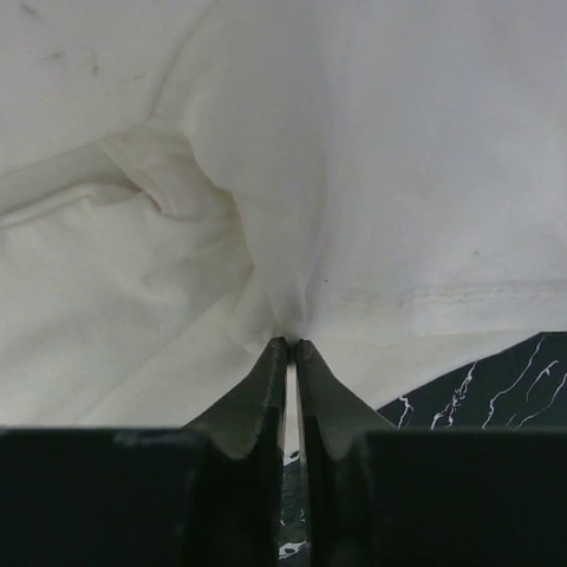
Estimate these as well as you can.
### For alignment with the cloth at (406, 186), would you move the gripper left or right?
right

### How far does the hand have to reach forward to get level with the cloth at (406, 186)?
around 4.5 centimeters

